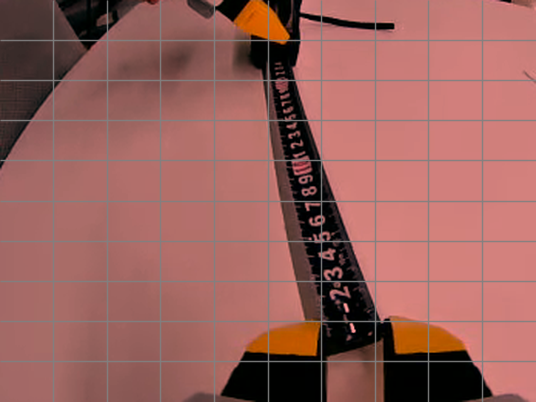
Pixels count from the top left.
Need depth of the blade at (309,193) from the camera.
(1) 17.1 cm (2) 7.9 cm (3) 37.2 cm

1

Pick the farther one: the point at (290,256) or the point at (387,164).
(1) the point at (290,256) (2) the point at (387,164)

2

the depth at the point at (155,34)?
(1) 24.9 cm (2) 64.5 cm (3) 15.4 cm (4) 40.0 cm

4

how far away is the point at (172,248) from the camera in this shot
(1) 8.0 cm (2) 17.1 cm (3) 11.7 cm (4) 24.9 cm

2

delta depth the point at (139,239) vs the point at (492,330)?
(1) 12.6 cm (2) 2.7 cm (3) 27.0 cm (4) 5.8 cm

4

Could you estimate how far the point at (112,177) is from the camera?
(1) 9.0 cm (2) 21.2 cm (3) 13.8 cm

2

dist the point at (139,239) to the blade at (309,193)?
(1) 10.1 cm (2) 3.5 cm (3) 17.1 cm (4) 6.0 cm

1

